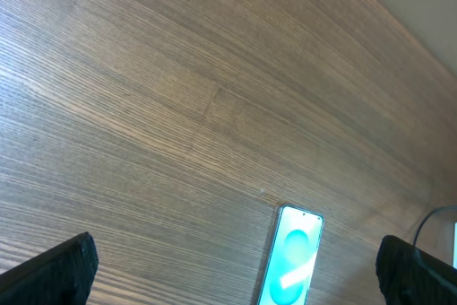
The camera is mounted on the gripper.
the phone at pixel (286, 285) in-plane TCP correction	56 millimetres right, 241 millimetres down
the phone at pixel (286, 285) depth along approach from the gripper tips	177 millimetres
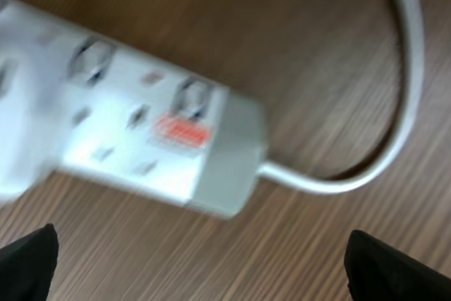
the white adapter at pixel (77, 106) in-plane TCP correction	57 millimetres left, 26 millimetres up
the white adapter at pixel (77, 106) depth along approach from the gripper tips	57 millimetres
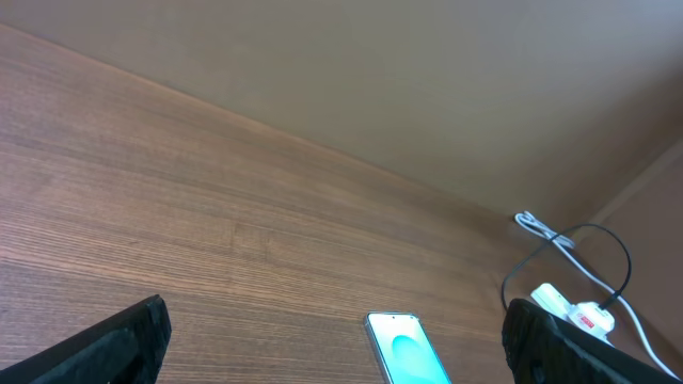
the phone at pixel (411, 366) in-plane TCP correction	65 millimetres right, 214 millimetres down
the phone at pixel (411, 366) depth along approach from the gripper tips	147 millimetres
